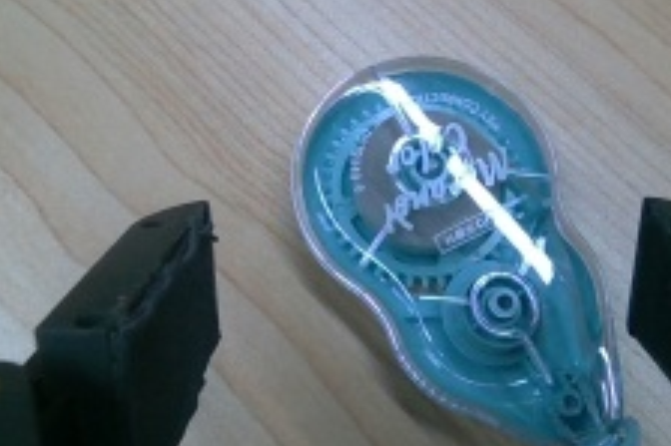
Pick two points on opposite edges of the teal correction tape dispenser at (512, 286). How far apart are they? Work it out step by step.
True size ≈ 4.1 cm
Opposite edges: (390, 339), (589, 254)
Size in the image = √((589 − 390)² + (339 − 254)²) = 216 px
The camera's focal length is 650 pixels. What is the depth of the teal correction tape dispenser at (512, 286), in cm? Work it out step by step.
Depth = focal length × true size ÷ size in the image = 650 × 4.1 ÷ 216 = 12.3 cm
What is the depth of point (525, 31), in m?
0.151
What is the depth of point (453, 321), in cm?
11.8
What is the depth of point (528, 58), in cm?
14.9
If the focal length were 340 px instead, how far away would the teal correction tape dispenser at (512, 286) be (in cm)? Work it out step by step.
Depth = focal length × true size ÷ size in the image = 340 × 4.1 ÷ 216 = 6.5 cm
